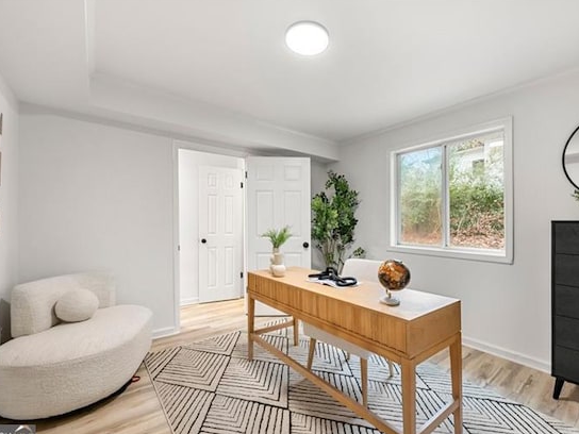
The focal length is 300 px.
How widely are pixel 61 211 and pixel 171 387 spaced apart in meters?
1.82

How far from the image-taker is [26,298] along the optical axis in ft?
7.14

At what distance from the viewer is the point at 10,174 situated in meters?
2.42

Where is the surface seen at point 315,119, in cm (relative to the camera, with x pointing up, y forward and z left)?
(114, 353, -32)

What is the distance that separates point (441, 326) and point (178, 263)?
281cm

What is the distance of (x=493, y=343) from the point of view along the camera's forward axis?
2676 millimetres

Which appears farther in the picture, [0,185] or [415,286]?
[415,286]

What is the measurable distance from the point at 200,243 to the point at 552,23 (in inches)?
178

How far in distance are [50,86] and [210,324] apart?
8.95 feet

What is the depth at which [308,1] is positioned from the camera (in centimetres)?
164

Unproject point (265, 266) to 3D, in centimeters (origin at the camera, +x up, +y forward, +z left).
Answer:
(-64, 393, 30)

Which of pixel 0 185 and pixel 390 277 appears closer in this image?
pixel 390 277

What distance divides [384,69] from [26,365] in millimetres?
3051

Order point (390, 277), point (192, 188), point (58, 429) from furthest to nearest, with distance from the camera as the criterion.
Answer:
point (192, 188)
point (58, 429)
point (390, 277)

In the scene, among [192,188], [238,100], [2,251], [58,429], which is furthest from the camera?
[192,188]

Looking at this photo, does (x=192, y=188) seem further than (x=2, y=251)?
Yes

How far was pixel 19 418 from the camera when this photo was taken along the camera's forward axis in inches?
72.1

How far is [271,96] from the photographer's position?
2.90 m

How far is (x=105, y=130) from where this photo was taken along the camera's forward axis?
3.02 meters

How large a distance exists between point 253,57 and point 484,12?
148 centimetres

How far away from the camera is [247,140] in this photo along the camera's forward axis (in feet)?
11.8

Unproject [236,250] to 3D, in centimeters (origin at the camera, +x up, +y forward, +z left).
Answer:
(-55, 502, 85)

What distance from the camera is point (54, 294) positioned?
2381 millimetres
